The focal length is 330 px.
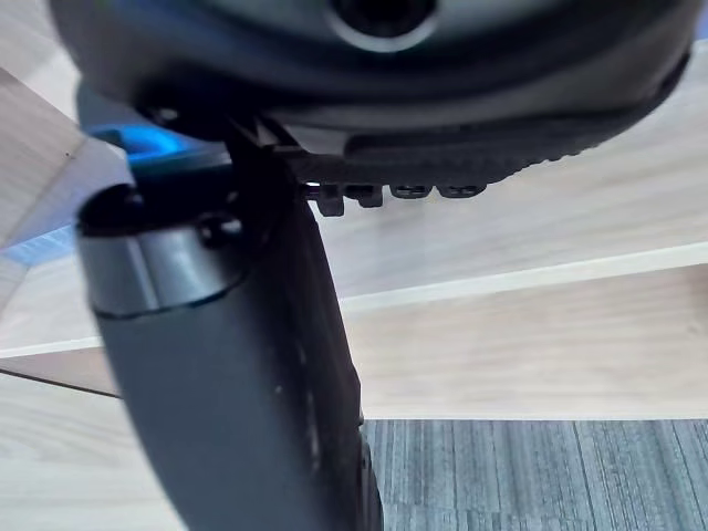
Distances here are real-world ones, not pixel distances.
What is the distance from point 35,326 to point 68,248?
8.9cm

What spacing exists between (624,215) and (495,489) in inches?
19.03

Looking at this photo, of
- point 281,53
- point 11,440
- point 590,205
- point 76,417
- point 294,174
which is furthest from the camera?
point 76,417

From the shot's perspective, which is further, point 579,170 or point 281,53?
point 579,170

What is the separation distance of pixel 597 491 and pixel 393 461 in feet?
0.92

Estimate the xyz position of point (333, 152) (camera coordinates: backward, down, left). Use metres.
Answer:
(-0.061, -0.022, 0.005)

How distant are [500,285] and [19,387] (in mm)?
603

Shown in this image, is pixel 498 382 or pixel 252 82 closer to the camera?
pixel 252 82

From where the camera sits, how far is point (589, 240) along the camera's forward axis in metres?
0.13

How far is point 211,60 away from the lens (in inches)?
1.61

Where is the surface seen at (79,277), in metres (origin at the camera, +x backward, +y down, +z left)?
(-0.337, 0.006, 0.287)

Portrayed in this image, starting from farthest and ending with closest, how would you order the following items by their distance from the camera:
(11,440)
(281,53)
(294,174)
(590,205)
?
(11,440) > (590,205) > (294,174) > (281,53)

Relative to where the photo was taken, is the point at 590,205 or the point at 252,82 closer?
the point at 252,82

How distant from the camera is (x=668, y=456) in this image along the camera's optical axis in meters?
0.41

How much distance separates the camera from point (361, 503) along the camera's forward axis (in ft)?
0.23

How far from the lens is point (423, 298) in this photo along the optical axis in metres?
0.15

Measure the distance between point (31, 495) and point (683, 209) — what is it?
2.372 feet

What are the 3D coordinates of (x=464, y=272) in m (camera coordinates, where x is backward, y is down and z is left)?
(-0.145, 0.001, -0.045)

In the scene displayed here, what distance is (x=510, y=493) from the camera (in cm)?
45.9

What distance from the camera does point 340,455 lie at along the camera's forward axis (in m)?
0.06

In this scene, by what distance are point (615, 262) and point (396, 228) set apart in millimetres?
92

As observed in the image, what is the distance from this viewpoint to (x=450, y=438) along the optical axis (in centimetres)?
52.6

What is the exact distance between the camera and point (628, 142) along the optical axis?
0.14 m
